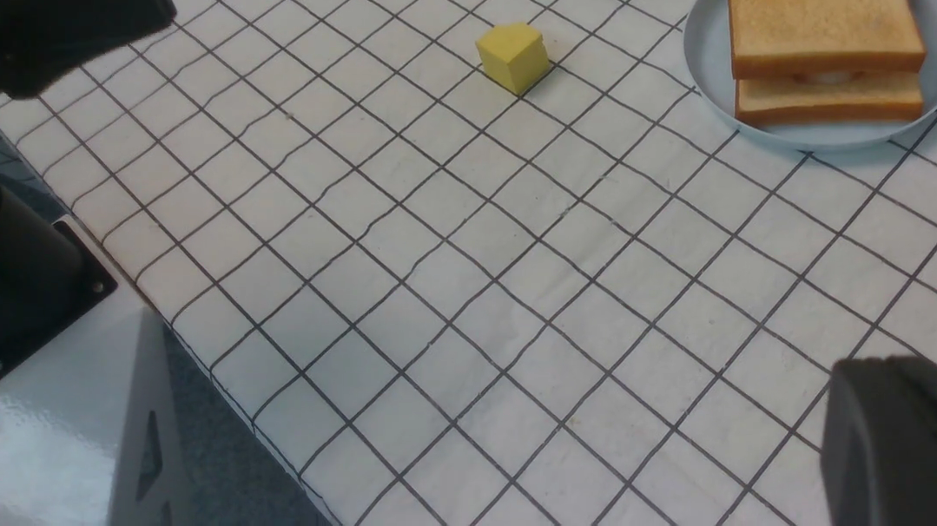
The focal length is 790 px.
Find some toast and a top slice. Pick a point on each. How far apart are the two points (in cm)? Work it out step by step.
Toast: pixel (877, 95), depth: about 51.1 cm
Top slice: pixel (819, 8), depth: about 52.7 cm
Difference across the image: about 6.9 cm
Depth difference = 52.7 - 51.1 = 1.6 cm
Distance = sqrt(difference across the image^2 + depth difference^2) = sqrt(6.9^2 + 1.6^2) = 7.1 cm
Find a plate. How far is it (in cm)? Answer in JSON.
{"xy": [831, 136], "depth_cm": 52.0}
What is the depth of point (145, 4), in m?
0.340
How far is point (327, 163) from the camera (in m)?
0.572
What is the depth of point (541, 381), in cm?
46.1
